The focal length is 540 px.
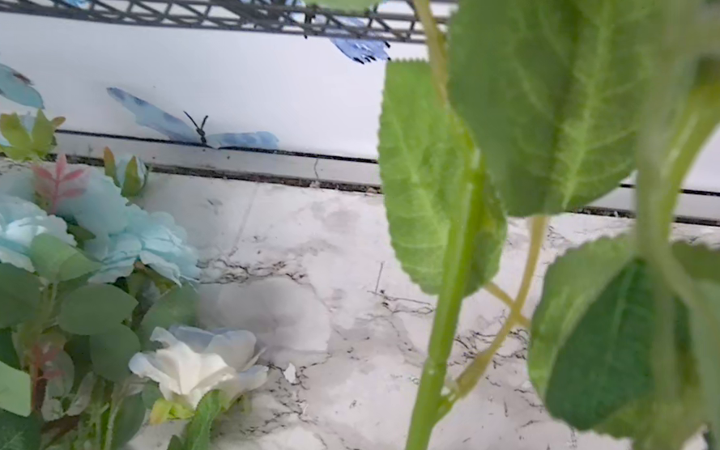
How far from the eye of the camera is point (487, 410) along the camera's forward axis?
1.176 ft

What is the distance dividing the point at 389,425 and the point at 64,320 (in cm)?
20.6

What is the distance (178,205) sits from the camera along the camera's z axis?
511 millimetres

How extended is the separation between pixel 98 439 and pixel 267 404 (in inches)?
4.31

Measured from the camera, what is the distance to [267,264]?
0.463 metres

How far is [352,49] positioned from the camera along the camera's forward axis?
1.272 ft

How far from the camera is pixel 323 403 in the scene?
0.398m

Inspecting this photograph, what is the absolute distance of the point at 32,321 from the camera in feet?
1.207

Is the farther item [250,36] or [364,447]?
[250,36]

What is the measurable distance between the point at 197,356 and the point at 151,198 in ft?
0.619

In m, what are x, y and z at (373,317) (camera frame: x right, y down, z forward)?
(0.014, 0.065, 0.415)

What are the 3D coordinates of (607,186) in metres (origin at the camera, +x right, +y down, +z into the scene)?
(0.039, -0.006, 0.080)

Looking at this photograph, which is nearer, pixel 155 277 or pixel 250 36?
pixel 250 36

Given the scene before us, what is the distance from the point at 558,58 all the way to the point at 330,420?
0.354 metres

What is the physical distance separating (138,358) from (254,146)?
216mm

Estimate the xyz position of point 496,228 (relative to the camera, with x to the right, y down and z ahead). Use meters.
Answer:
(0.027, 0.001, 0.104)

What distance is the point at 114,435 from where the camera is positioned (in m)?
0.425

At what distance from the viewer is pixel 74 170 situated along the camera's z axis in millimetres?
417

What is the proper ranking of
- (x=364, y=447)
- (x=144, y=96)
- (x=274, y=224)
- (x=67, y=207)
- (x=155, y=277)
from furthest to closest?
(x=144, y=96), (x=274, y=224), (x=155, y=277), (x=67, y=207), (x=364, y=447)

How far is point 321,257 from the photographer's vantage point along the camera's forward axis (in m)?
0.451

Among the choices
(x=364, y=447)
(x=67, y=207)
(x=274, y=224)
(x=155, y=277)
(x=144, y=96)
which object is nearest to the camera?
(x=364, y=447)

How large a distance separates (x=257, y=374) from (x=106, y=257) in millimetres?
123
